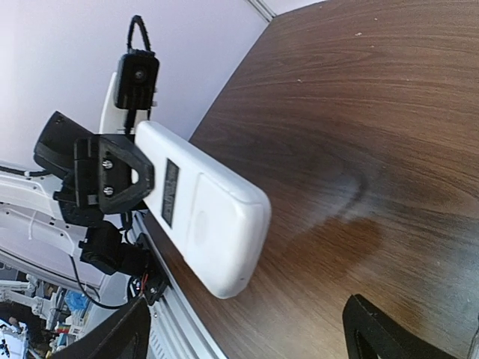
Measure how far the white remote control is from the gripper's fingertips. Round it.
2 inches.
